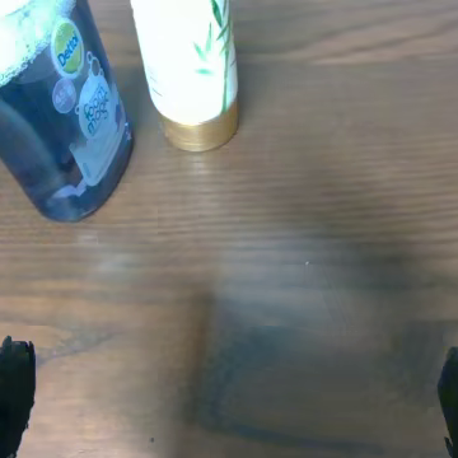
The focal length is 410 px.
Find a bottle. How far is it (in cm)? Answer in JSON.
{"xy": [183, 27], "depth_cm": 17.7}
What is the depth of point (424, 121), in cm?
24.7
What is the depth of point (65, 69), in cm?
16.9
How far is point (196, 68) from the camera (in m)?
0.195
